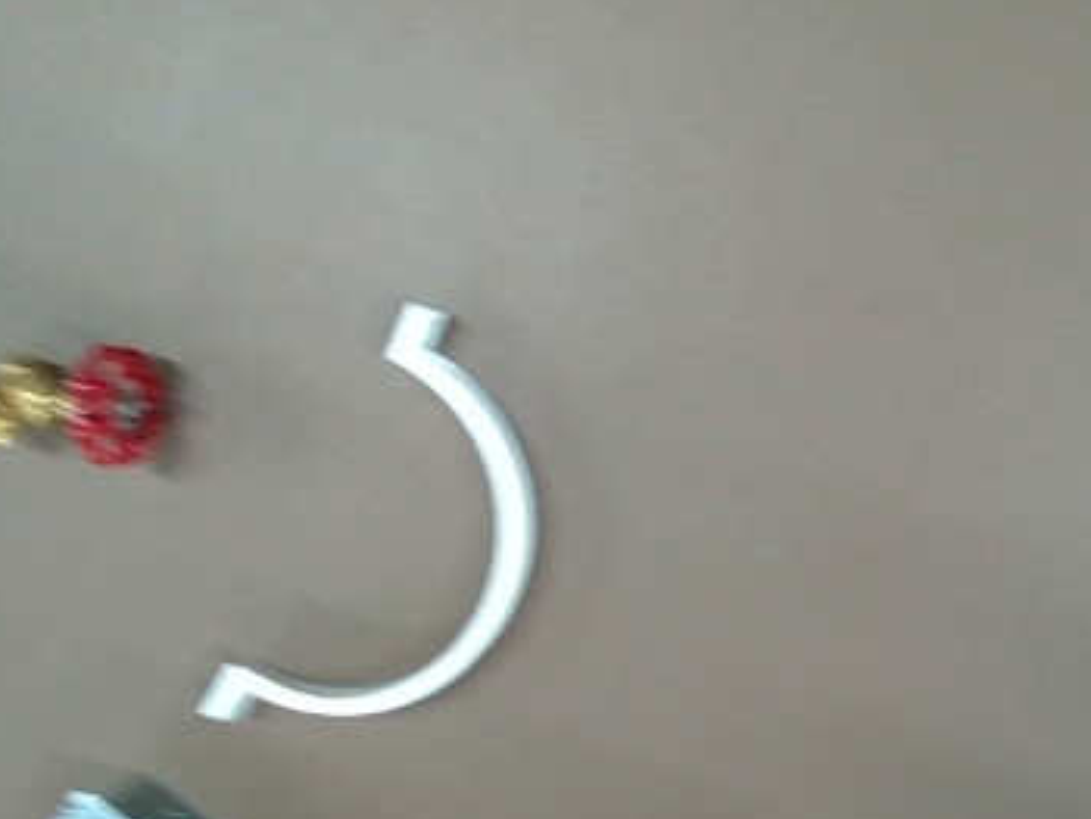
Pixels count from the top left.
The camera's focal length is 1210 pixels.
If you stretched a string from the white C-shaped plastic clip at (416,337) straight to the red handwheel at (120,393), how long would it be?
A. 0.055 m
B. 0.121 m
B.
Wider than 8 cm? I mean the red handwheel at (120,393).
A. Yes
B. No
B.
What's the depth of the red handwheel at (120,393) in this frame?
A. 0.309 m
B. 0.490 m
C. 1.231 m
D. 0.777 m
B.
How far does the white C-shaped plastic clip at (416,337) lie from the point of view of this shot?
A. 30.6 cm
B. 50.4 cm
B.
